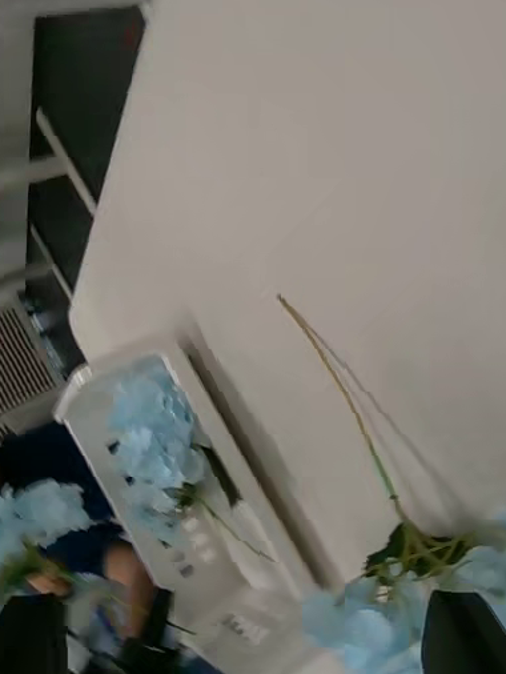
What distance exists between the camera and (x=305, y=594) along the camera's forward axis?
0.515 m

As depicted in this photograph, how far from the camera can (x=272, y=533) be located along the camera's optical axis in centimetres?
51.6

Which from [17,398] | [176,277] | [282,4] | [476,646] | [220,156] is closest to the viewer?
[476,646]

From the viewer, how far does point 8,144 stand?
210.1cm

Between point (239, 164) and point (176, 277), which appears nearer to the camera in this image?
point (239, 164)

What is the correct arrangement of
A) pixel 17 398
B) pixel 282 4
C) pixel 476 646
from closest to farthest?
pixel 476 646 → pixel 282 4 → pixel 17 398

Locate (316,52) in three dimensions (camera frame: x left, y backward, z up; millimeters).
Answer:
(-33, -282, 151)

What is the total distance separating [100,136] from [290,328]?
63.29 inches

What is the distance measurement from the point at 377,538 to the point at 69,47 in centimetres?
178.7

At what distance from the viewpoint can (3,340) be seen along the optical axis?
3.091m

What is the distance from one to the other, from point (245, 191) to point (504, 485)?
254 mm

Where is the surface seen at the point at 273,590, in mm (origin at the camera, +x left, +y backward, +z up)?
(-26, -663, -326)

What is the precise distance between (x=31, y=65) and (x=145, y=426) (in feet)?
5.907

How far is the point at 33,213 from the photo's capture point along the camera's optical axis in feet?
8.732

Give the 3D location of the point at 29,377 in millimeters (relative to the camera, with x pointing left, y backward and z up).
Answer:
(1361, -3127, -247)

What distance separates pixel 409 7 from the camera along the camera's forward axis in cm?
23.4

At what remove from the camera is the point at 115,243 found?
2.026ft

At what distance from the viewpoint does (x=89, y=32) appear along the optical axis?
153.5 cm

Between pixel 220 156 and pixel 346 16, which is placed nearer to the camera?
pixel 346 16

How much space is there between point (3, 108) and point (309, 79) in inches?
80.11

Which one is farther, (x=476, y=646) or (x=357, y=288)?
(x=357, y=288)

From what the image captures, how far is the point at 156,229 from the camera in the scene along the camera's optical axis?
0.516 m

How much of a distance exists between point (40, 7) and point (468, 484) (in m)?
1.326
